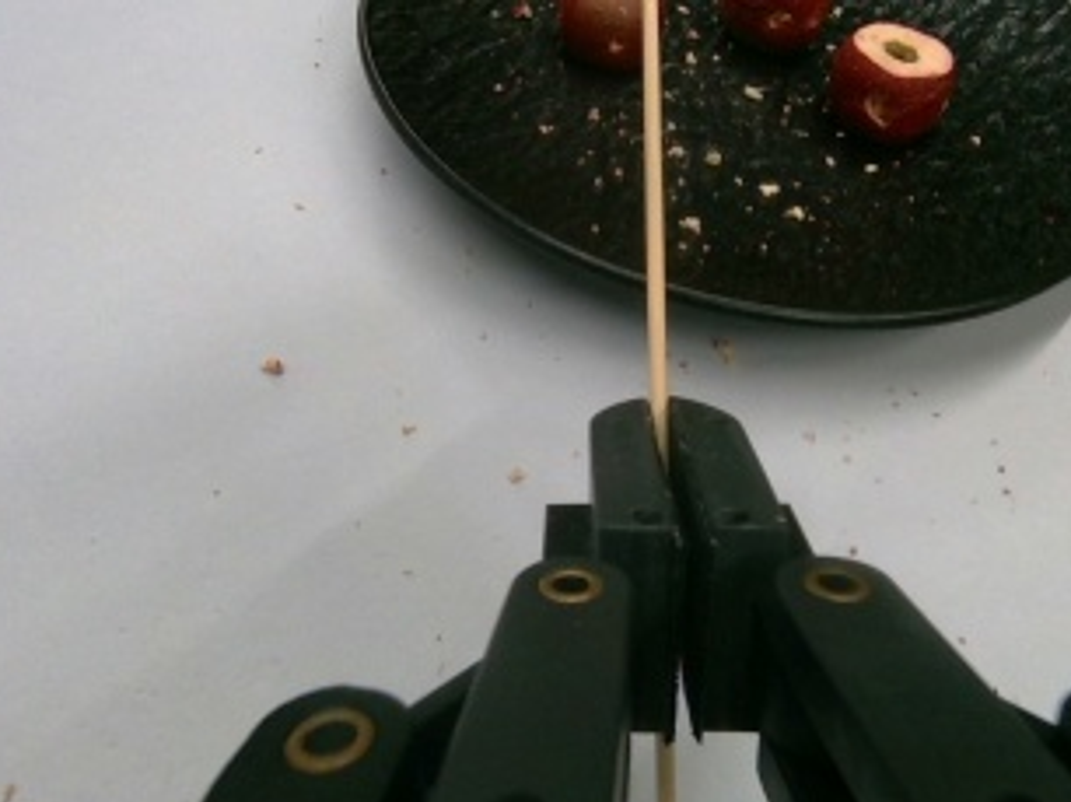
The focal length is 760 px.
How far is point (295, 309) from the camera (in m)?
0.17
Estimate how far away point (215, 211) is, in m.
0.18
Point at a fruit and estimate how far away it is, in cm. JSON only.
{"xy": [894, 75], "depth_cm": 18.8}
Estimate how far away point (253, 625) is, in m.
0.13
